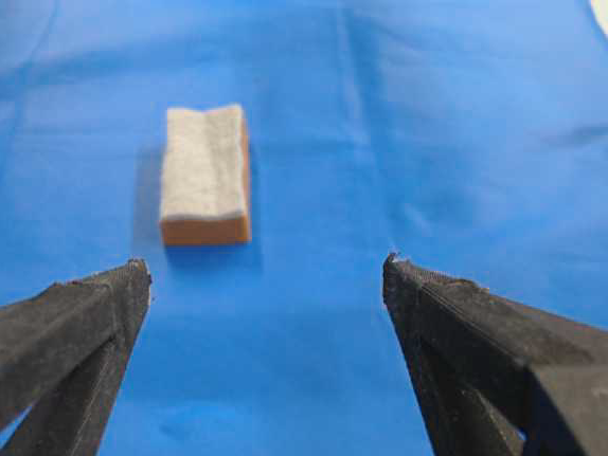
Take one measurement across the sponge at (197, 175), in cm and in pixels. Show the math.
Actual size ≈ 5.7 cm
Endpoints: (161, 176), (248, 174)
Apparent size = √((248 − 161)² + (176 − 174)²) = 87 px
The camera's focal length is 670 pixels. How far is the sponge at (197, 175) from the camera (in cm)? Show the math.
Distance from the camera = focal length × actual size / apparent size = 670 × 5.7 / 87 = 43.9 cm
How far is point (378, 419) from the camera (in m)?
0.353
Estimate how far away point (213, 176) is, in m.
0.440
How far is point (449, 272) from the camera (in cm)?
41.4
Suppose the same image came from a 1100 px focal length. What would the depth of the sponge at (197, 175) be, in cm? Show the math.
Distance from the camera = focal length × actual size / apparent size = 1100 × 5.7 / 87 = 72.1 cm
